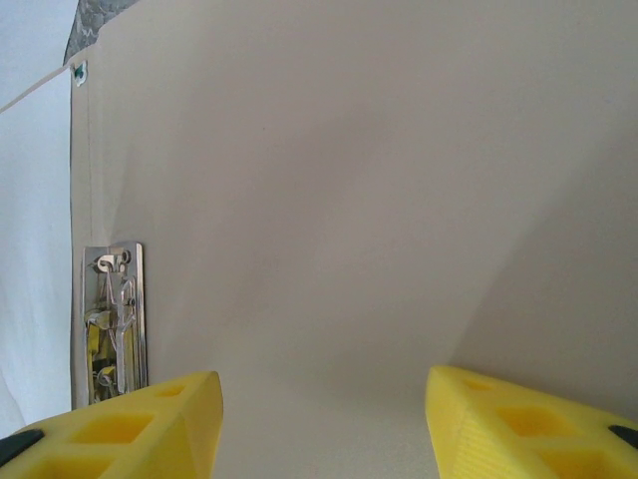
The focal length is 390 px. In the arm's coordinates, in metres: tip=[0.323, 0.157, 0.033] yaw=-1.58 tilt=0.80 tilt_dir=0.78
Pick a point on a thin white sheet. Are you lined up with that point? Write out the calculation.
Thin white sheet: at (34, 127)
Where the gripper would land if lowered vertically: (365, 370)
Gap right in the image ~ -0.236 m
Gap up in the image ~ 0.126 m
Image right, in the arm's axes = (cos(yaw), sin(yaw)) = (cos(-1.58), sin(-1.58)) = (-0.009, -1.000)
Image up, in the arm's axes = (-sin(yaw), cos(yaw)) = (1.000, -0.009)
Move = gap right * image right + gap up * image up = -0.236 * (-0.009, -1.000) + 0.126 * (1.000, -0.009) = (0.128, 0.235) m
Target = tip + move = (0.323, 0.157) + (0.128, 0.235) = (0.451, 0.392) m
Length of the move = sqrt(0.128**2 + 0.235**2) = 0.268 m
Lined up (within 0.02 m)? 0.268 >= 0.02, so no
